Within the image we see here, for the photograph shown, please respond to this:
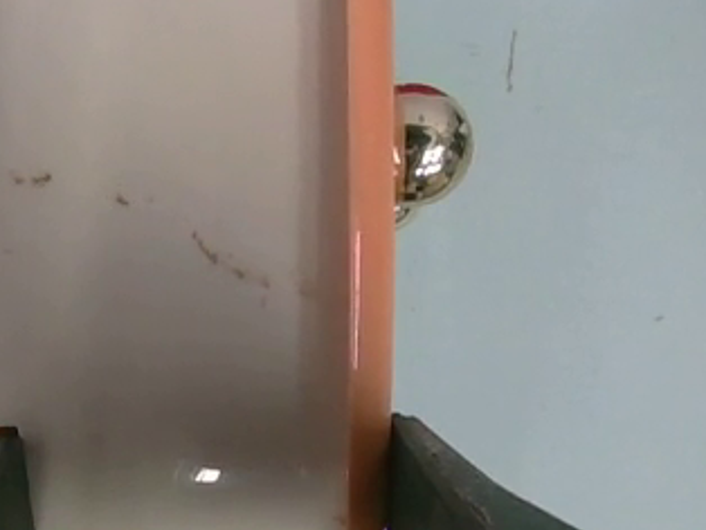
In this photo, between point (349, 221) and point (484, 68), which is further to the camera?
point (484, 68)

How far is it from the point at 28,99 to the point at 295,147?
0.135ft

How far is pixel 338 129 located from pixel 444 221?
245 millimetres

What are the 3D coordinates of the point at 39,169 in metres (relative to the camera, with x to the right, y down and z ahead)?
(-0.048, -0.015, 0.129)

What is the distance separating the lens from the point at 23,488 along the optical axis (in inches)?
4.66

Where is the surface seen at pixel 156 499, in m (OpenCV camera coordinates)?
(-0.031, 0.037, 0.133)

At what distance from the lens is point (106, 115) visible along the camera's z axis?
12.9 cm

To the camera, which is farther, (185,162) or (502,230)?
(502,230)

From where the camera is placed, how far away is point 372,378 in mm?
136

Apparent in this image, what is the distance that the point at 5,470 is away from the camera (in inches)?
4.40

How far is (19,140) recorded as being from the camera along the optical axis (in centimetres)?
12.9

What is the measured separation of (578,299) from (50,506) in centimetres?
28.5

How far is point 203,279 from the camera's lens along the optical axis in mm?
131

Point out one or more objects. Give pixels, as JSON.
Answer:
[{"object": "small metal knob", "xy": [430, 144]}]

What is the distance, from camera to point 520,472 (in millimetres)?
378

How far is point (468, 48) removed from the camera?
37.4 cm

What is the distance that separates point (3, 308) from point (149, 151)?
0.033 m
